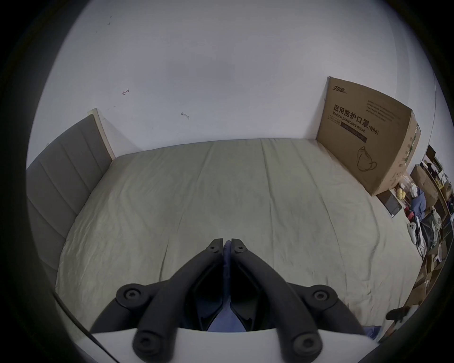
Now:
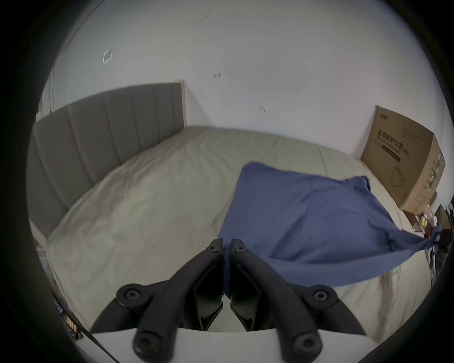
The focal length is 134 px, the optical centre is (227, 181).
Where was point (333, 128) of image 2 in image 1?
[278, 115]
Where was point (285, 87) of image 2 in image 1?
[207, 81]
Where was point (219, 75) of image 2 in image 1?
[128, 90]
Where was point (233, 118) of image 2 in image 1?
[156, 135]
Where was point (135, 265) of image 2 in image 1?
out of view
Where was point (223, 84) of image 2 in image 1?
[135, 100]
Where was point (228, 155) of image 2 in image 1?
[146, 204]
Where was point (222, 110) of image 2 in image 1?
[143, 130]
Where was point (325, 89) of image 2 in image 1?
[259, 71]
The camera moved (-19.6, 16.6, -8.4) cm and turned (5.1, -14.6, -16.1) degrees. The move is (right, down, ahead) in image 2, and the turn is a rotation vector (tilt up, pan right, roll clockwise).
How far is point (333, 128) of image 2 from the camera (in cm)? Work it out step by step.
Match in image 1: (278, 115)
Lens distortion: too large to triangulate
Depth ≈ 72.9 cm
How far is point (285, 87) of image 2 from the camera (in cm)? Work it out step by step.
Match in image 1: (207, 81)
Lens distortion: too large to triangulate
Depth ≈ 68.6 cm
